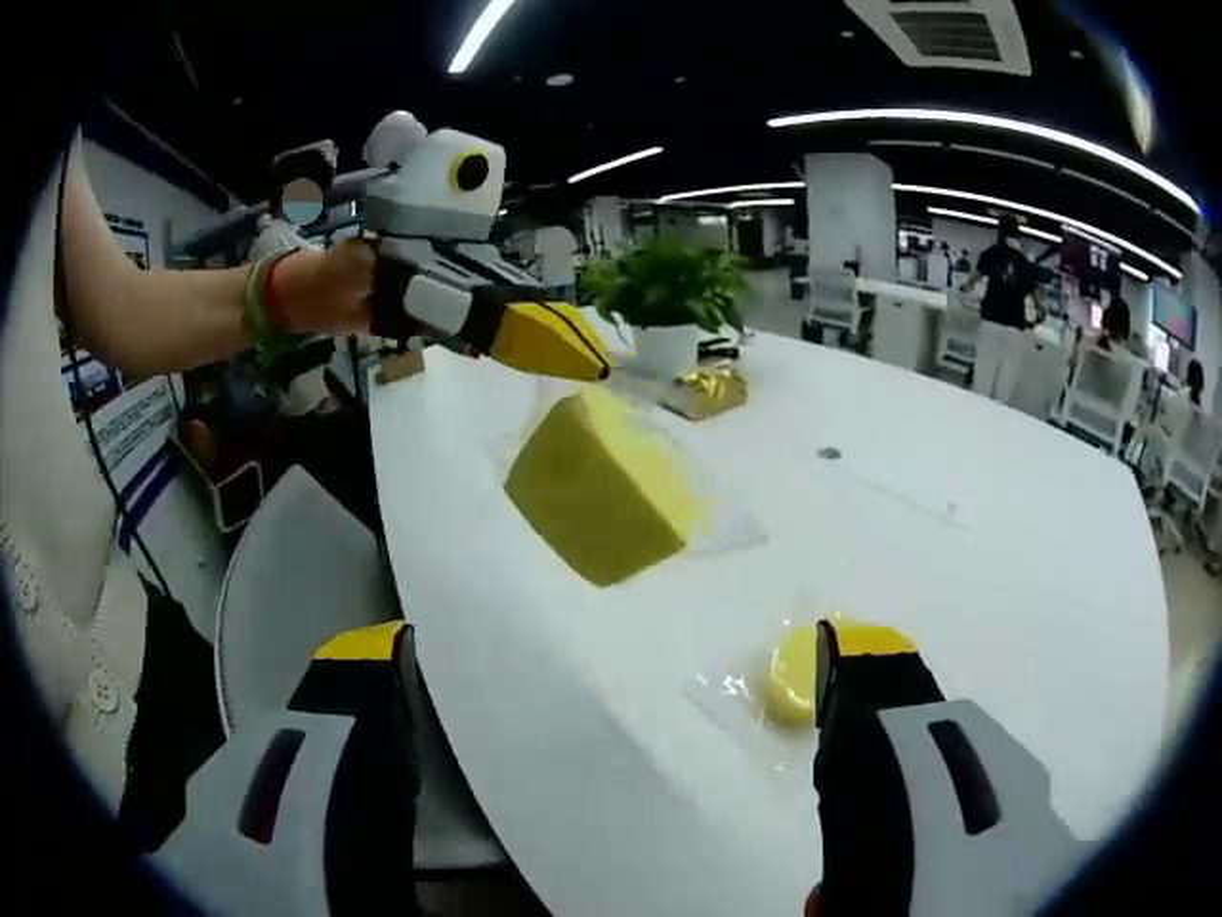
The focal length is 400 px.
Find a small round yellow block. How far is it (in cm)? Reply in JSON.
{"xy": [791, 673], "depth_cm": 24.2}
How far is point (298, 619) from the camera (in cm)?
25.7
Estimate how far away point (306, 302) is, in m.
0.18
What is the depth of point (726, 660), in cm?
30.0
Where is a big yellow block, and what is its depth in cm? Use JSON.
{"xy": [596, 486], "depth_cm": 18.2}
